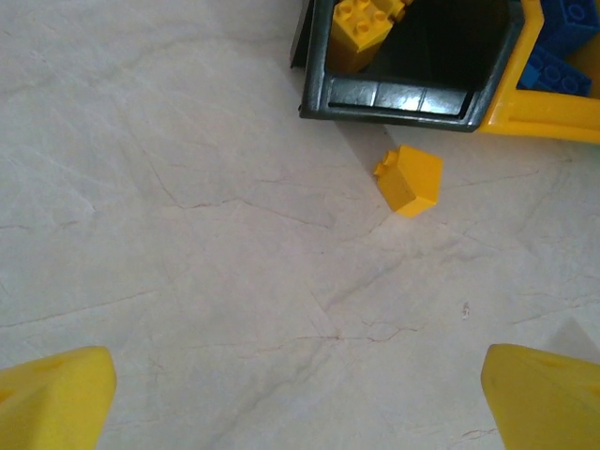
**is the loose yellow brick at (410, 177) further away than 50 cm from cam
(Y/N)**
N

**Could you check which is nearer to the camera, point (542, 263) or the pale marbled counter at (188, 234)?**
pale marbled counter at (188, 234)

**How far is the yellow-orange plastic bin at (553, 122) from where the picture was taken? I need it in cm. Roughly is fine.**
25

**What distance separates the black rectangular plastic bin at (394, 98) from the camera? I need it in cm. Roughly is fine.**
22

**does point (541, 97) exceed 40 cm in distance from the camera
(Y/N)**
N

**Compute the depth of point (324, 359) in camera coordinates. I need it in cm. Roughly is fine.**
21

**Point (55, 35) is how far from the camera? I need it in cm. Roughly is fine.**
23

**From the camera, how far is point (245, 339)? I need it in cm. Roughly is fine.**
21

